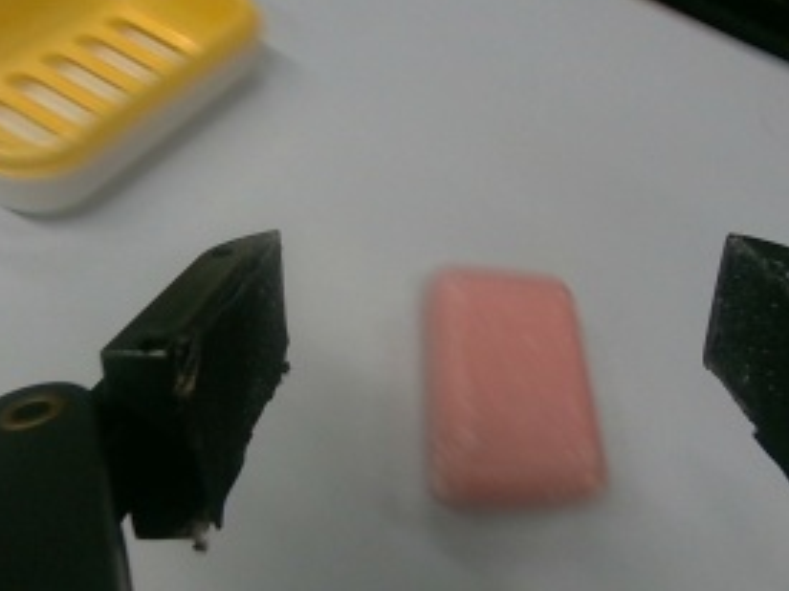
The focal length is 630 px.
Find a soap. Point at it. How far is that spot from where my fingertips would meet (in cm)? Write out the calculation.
Where the fingertips would meet: pixel (484, 282), depth ≈ 11.2 cm
Soap: pixel (515, 385), depth ≈ 19.7 cm
Forward = object depth - fingertip depth = 19.7 - 11.2 = 8.5 cm
Right of the fingertips ≈ 1.6 cm
Down from the fingertips ≈ 3.7 cm
Distance = √(forward² + right² + down²) = √(8.5² + 1.6² + 3.7²) = 9.4 cm
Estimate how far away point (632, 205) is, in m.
0.303
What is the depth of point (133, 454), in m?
0.068
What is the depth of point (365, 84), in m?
0.312
